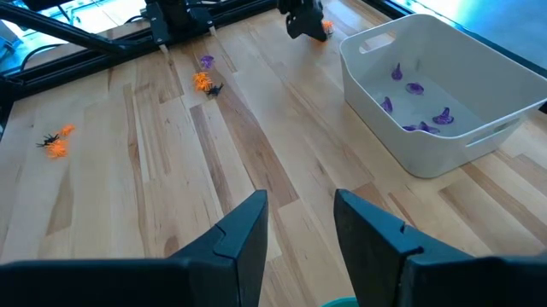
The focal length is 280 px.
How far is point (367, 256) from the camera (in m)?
0.076
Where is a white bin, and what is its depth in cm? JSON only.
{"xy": [473, 81], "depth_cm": 33.6}
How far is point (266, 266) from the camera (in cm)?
28.0
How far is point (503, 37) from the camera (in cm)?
177.3
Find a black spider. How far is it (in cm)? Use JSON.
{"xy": [49, 139], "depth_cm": 44.9}
